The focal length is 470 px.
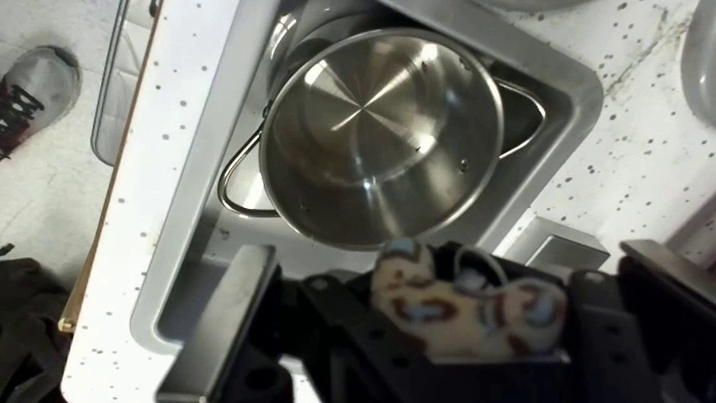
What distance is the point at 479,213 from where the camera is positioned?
27.9 cm

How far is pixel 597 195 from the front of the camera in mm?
284

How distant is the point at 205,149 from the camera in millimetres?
221

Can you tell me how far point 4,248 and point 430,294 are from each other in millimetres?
1149

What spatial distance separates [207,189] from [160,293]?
84 mm

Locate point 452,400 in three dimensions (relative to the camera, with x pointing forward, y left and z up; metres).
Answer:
(0.077, -0.015, -0.032)

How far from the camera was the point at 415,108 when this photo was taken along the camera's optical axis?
0.249 meters

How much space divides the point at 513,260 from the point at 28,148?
3.219ft

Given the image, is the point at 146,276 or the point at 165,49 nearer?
the point at 165,49

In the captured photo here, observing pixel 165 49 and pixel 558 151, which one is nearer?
pixel 165 49

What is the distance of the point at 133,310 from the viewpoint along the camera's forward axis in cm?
28.5

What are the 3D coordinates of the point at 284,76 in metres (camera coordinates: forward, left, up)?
(0.222, 0.034, 0.059)

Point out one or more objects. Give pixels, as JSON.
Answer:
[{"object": "silver pot", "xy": [369, 135]}]

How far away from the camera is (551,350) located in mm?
105

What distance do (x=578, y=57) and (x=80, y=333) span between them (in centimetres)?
32.2

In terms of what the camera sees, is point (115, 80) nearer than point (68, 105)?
Yes

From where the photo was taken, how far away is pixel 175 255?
0.857 feet

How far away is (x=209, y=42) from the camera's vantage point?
195 millimetres
